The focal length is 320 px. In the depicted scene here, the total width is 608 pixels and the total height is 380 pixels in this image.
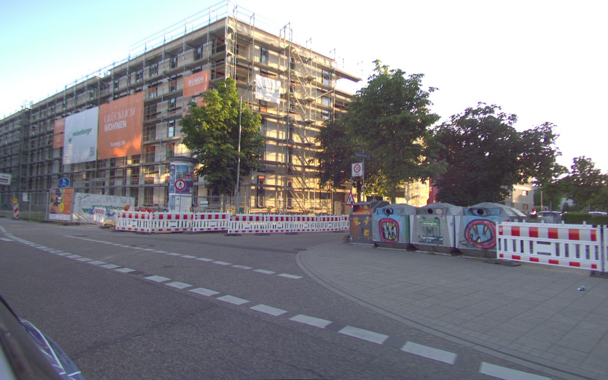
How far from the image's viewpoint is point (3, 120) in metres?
55.6

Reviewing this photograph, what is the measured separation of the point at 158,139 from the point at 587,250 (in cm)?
3175

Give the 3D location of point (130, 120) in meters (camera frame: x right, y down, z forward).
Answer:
(-16.97, -6.67, 31.76)

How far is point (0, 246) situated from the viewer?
10.5 meters

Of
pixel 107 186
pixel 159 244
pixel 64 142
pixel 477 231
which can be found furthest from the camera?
pixel 64 142

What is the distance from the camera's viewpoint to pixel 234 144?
20.5 m

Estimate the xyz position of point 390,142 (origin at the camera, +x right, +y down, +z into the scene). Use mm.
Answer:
(4608, -2261, 15903)

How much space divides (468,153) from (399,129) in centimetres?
722

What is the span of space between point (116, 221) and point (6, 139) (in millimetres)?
54981

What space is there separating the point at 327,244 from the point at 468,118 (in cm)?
1275

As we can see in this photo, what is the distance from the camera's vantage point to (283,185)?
95.4ft

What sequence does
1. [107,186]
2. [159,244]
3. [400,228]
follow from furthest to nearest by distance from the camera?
[107,186], [159,244], [400,228]

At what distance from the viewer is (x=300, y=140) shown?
99.9ft

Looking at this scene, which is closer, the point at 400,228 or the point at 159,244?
the point at 400,228

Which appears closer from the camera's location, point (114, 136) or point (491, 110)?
point (491, 110)

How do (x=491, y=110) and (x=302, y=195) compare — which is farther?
(x=302, y=195)

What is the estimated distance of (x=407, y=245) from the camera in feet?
35.8

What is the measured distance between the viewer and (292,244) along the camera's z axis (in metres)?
13.7

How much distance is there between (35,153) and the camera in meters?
48.1

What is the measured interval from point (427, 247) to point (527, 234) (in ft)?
9.51

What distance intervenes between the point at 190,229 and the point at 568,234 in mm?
17008

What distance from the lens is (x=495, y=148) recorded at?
17.9m

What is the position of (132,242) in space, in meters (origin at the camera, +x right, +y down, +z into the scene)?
(-6.54, 2.03, 12.38)
